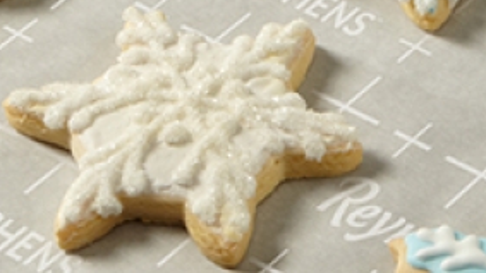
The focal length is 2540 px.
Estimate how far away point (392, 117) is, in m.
0.638
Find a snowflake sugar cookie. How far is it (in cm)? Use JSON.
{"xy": [186, 133], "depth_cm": 62.0}
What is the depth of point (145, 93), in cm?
63.0
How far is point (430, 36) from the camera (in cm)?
65.9
